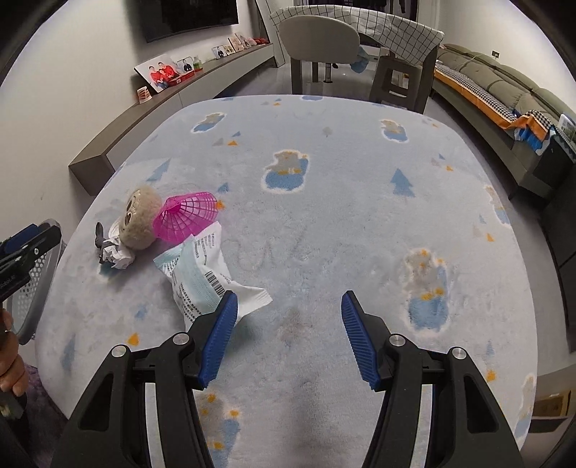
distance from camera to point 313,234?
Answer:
21.4 cm
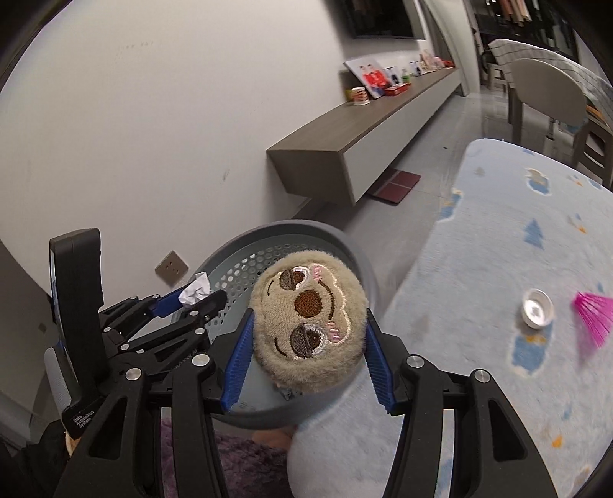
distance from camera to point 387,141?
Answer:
76.7 cm
